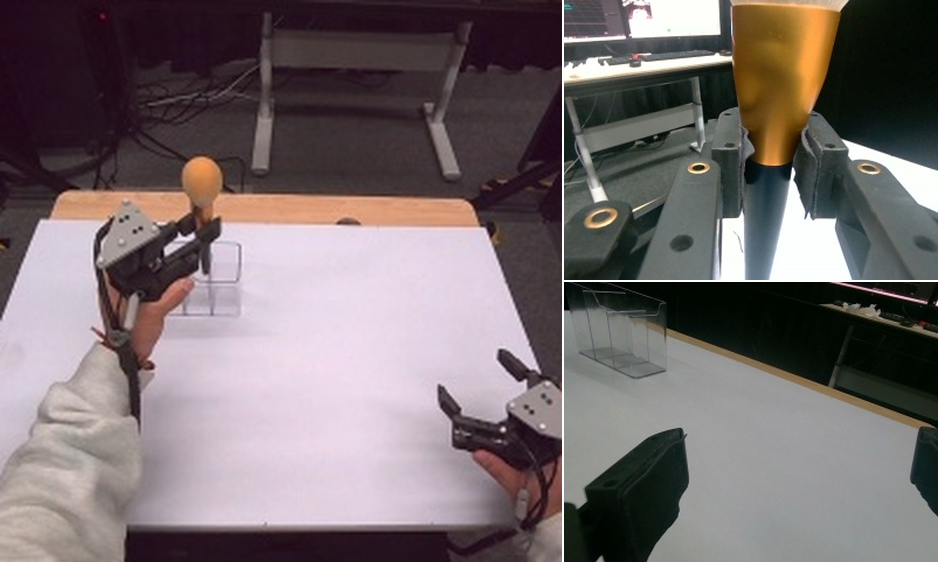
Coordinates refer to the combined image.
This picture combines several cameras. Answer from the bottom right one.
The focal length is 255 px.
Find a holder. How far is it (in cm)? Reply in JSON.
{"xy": [618, 335], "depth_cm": 32.9}
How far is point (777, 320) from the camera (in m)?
1.654
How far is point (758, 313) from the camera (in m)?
1.592
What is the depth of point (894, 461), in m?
0.314
